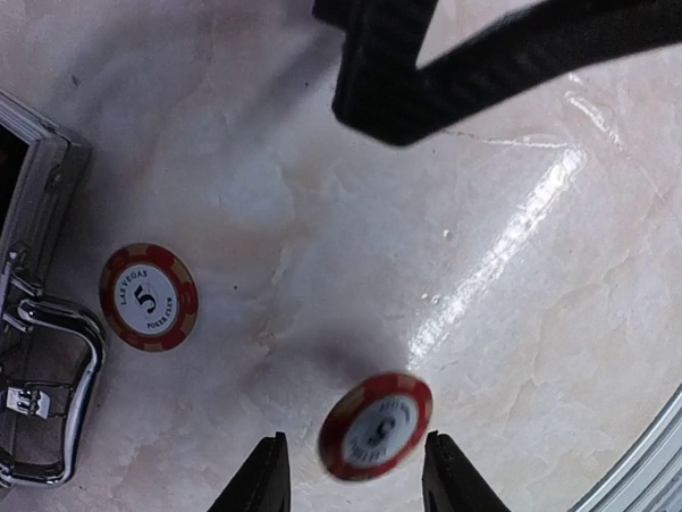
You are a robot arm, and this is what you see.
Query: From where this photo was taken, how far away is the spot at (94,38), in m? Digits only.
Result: 0.118
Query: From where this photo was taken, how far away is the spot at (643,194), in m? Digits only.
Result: 0.132
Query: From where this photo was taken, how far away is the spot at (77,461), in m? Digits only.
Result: 0.145
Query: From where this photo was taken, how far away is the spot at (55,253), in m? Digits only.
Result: 0.130
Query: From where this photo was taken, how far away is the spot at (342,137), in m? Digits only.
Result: 0.127
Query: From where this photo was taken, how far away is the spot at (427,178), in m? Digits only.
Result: 0.130
